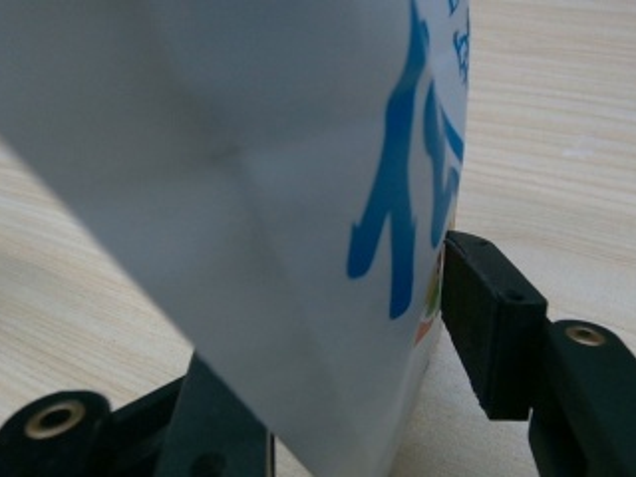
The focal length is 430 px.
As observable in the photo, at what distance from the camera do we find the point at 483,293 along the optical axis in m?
0.075

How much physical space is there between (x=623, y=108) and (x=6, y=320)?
12.33 inches

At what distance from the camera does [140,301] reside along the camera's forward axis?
0.189 meters

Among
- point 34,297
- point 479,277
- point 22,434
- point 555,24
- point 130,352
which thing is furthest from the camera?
point 555,24

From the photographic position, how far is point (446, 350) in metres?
0.153

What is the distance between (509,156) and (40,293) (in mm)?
228

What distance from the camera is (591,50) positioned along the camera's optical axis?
0.825 feet

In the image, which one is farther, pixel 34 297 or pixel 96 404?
pixel 34 297

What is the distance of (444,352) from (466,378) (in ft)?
0.038

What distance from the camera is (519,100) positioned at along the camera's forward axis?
23.2cm

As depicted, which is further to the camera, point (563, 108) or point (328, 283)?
point (563, 108)

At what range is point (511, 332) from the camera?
71 millimetres

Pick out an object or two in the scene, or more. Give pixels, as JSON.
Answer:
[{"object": "pouch", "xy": [255, 199]}]

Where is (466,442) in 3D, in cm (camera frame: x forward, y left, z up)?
(13.5, -4.7, -6.5)

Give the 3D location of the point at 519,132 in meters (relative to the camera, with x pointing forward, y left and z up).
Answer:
(0.217, -0.105, 0.055)

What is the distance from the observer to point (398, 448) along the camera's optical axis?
5.37 inches

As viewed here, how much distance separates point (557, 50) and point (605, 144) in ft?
0.288

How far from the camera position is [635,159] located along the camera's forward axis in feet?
0.638
